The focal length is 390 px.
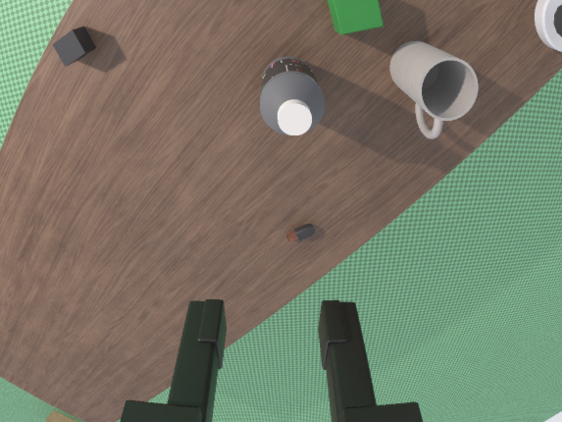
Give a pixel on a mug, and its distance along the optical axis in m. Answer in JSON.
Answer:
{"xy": [439, 85], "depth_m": 0.429}

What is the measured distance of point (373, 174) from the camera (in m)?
0.52

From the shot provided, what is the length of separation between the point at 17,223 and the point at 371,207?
1.907 feet

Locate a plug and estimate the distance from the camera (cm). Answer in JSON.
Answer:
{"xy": [301, 233], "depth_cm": 55.4}

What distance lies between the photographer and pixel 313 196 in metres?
0.54

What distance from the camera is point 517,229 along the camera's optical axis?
1613 millimetres

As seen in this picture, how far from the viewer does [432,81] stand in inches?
17.50

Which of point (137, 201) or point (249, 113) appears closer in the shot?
point (249, 113)

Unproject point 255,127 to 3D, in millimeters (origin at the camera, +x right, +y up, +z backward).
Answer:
(-32, 106, -480)

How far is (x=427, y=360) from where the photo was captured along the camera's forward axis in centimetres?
215.1

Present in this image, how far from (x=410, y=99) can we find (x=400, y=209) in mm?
168

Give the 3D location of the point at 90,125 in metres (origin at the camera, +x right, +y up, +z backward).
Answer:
(-0.256, 0.117, -0.468)

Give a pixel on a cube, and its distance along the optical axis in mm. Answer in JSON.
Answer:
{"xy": [354, 9], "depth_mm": 359}

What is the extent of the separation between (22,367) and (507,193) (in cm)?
189.3

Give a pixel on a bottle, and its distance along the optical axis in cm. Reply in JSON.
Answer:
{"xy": [290, 97], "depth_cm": 33.9}

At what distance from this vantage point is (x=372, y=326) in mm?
1935

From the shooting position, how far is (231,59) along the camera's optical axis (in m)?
0.43

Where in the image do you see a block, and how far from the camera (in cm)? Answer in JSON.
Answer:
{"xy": [74, 45], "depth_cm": 37.7}

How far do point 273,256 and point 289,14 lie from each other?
1.162 ft

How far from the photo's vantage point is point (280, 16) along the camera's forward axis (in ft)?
1.33

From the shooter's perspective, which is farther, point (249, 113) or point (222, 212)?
point (222, 212)
